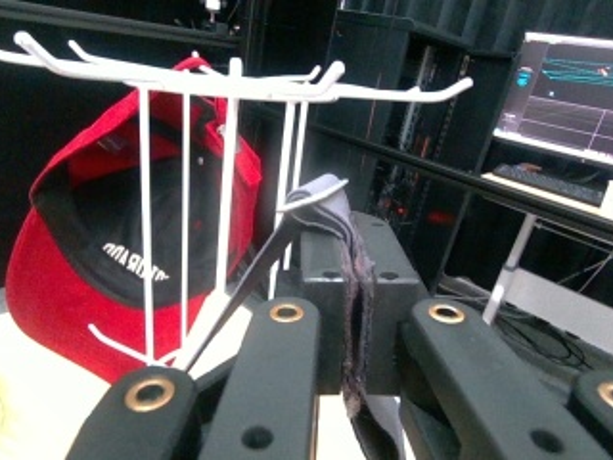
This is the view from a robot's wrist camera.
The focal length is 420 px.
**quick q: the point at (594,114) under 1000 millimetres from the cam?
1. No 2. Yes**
1.

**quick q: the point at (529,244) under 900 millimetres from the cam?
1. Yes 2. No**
2.

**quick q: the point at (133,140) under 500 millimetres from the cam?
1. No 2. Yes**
2.

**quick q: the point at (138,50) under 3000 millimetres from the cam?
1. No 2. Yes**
2.

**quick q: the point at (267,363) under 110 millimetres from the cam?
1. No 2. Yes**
2.

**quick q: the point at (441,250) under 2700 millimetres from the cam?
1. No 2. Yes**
2.

